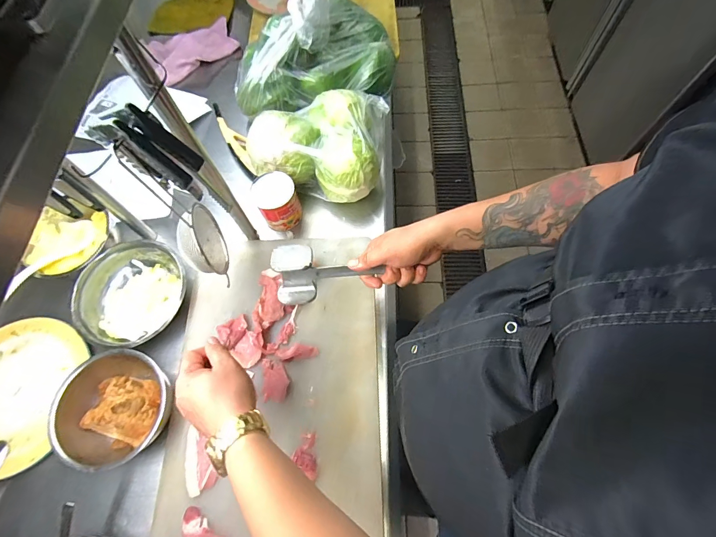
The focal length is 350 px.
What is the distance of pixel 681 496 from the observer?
14.1 cm

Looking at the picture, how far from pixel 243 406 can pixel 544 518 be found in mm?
321

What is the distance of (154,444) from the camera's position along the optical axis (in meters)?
0.589

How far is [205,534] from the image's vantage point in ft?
1.693

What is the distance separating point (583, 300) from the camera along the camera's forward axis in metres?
0.201

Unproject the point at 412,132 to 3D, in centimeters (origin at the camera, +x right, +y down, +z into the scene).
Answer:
(31.4, -77.9, 199.2)

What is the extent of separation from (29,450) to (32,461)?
0.022 meters

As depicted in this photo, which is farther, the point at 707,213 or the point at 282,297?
the point at 282,297

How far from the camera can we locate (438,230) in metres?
0.499

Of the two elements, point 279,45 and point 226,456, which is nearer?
point 226,456

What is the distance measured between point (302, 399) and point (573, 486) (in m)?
0.480

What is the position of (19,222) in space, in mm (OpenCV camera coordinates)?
(-540, -74, 557)

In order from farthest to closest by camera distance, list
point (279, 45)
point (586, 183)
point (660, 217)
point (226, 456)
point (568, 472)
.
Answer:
point (279, 45) > point (586, 183) > point (226, 456) > point (660, 217) > point (568, 472)

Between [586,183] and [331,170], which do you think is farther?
[331,170]

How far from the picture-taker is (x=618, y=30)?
1892 millimetres

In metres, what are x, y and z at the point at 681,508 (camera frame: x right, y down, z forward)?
(0.129, 0.096, 0.139)

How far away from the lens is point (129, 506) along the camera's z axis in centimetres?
56.0

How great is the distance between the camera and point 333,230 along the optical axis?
816 mm

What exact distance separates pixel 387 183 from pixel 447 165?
125.3 cm

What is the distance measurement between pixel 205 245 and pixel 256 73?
0.406 metres

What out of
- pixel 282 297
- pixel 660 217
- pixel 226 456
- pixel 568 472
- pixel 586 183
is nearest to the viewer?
pixel 568 472

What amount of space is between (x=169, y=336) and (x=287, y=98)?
0.556 meters

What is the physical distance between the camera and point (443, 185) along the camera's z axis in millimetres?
1880
